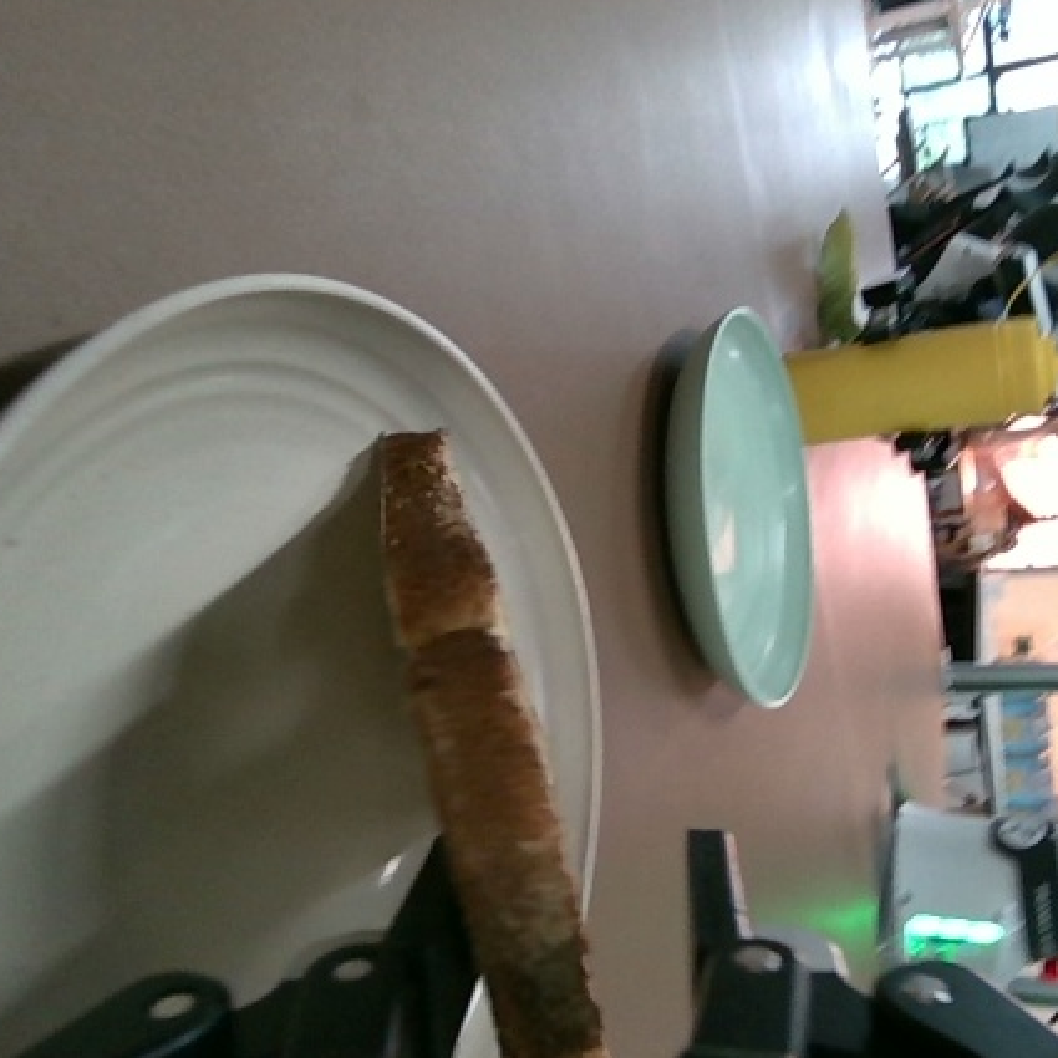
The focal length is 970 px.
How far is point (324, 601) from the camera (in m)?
0.21
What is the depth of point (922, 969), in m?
0.11
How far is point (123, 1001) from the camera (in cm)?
10.9
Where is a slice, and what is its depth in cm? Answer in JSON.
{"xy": [466, 683], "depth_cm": 13.5}
